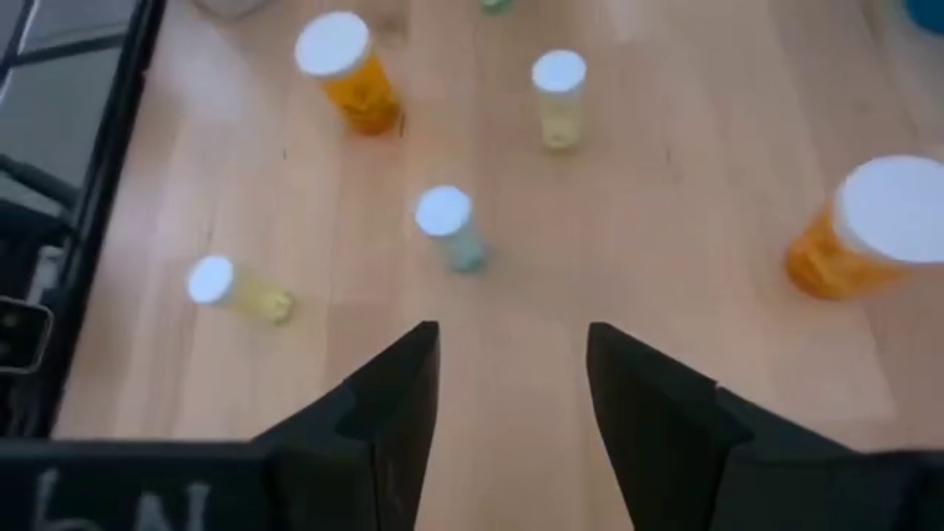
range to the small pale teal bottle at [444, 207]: 22.5 cm
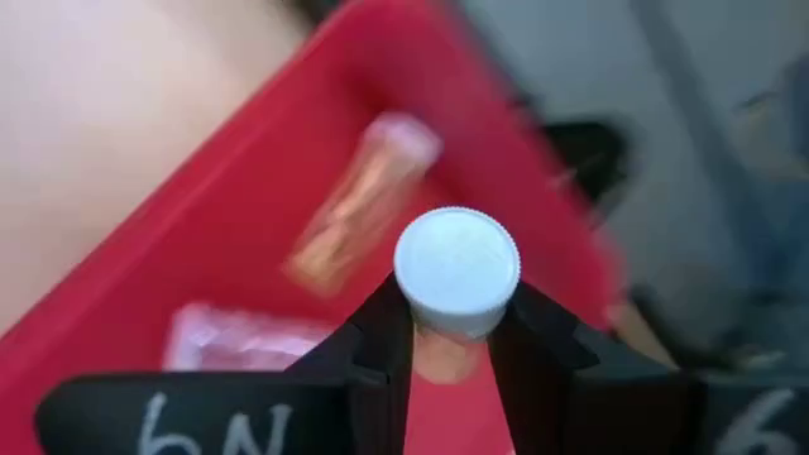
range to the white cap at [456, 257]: 8.8 cm
